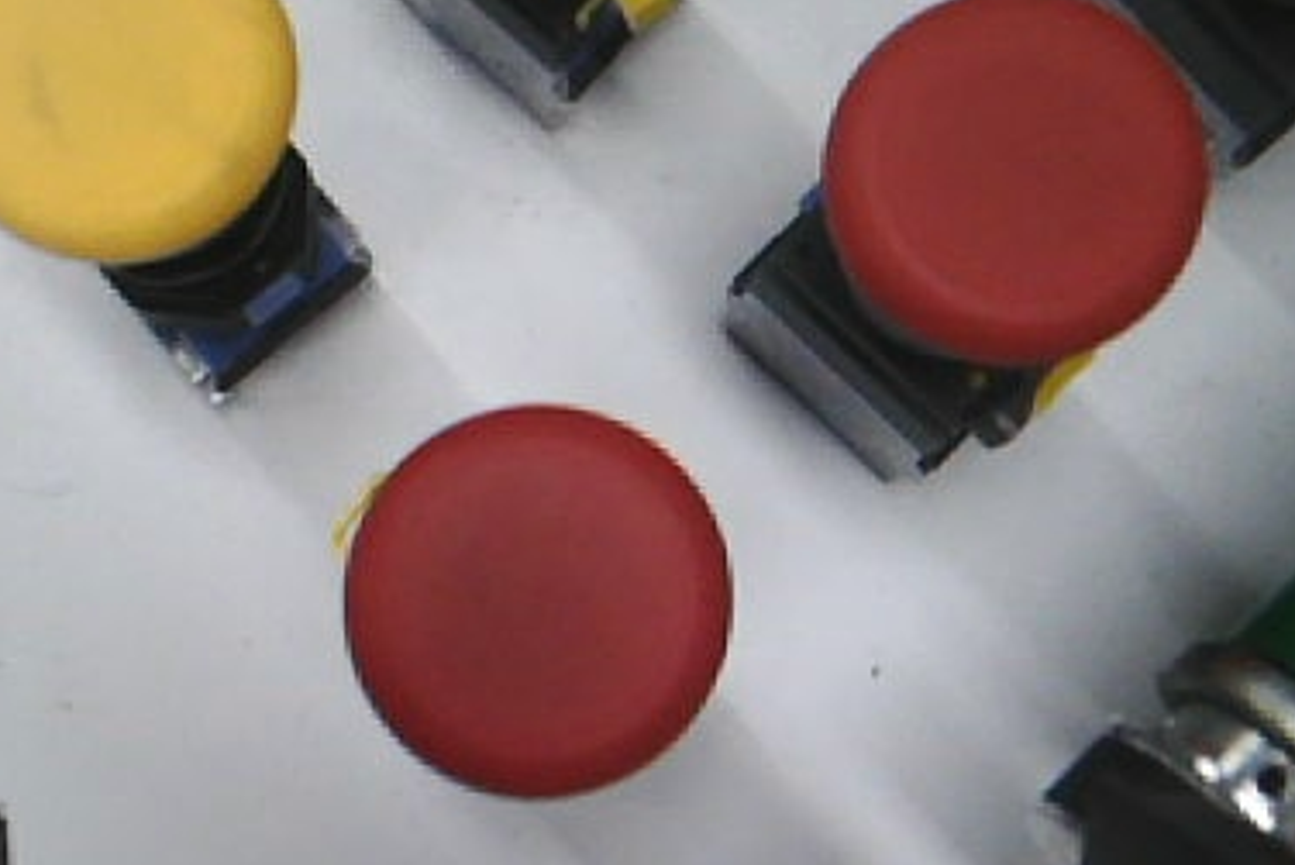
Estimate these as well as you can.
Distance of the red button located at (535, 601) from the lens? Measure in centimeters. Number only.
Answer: 16.4
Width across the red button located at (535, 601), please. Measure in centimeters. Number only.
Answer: 3.7
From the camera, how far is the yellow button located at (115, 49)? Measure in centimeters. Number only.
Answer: 17.4
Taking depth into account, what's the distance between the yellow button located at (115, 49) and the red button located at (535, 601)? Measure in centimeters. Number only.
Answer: 7.1
